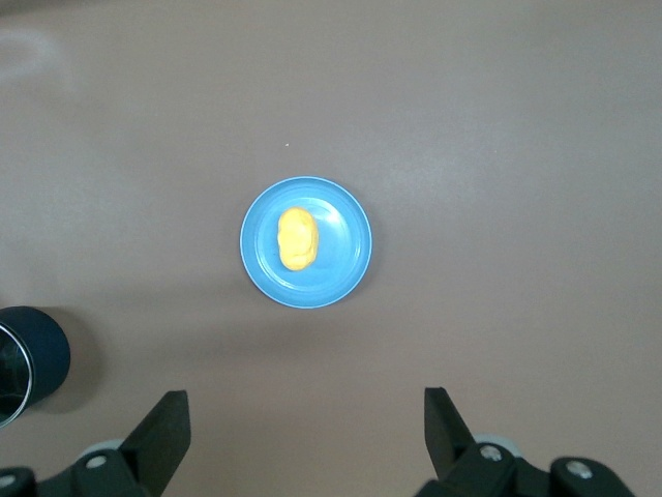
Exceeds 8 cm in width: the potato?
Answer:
no
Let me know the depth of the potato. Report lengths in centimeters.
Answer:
56.2 cm
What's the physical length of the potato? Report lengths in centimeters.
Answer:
9.1 cm
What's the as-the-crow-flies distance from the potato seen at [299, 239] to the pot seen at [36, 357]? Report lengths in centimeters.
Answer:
41.5 cm
